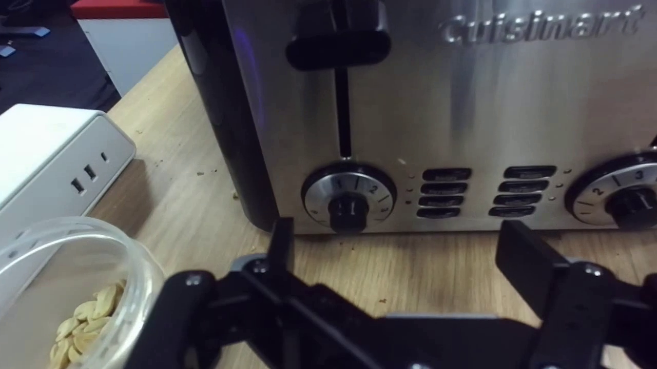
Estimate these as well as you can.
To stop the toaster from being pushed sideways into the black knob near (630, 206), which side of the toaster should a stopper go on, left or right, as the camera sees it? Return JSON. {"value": "right"}
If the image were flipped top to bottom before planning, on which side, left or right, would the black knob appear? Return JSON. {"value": "right"}
